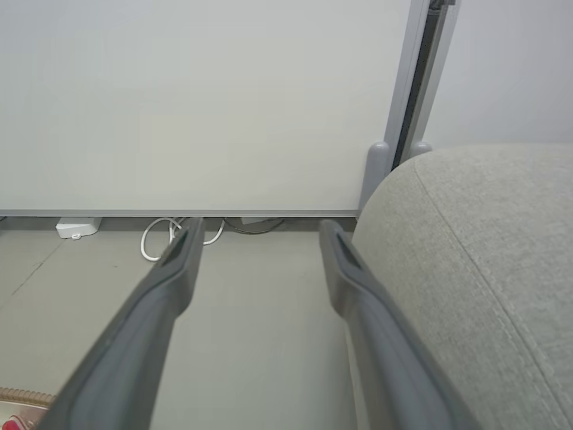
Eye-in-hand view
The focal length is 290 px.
Measured from the camera, the white panel at 182,101 is 52.3 cm away.
distance from the spot at 190,105 to the white panel at 182,101 is roughly 1.5 cm
Seen from the camera, the spot at 333,216 lies at a depth of 68.8 cm.
The spot at 531,303 is at a depth of 15.5 cm.
The distance from the camera to the spot at 382,143 comes out to 58.2 cm.
Going straight from the spot at 333,216 to the spot at 298,165 covers 15.8 cm.
Of the spot at 43,182 and the spot at 190,105, the shallower in depth is the spot at 190,105.
The spot at 298,165 sits 60.6 cm from the camera.
